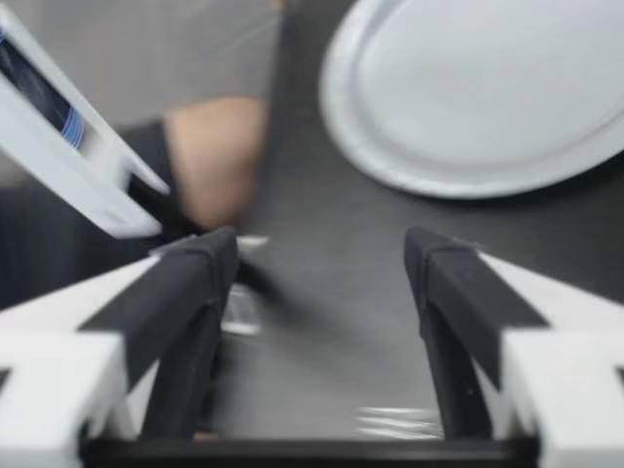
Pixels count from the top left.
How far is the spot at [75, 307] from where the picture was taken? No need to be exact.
approximately 3 inches

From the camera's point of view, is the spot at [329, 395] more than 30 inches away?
no

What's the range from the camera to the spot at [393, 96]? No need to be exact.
approximately 18 inches

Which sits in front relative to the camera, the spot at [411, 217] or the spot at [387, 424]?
the spot at [387, 424]

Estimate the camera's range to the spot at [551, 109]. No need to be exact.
approximately 15 inches

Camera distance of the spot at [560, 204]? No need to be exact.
approximately 14 inches

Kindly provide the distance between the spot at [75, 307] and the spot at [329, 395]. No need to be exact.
approximately 12 inches

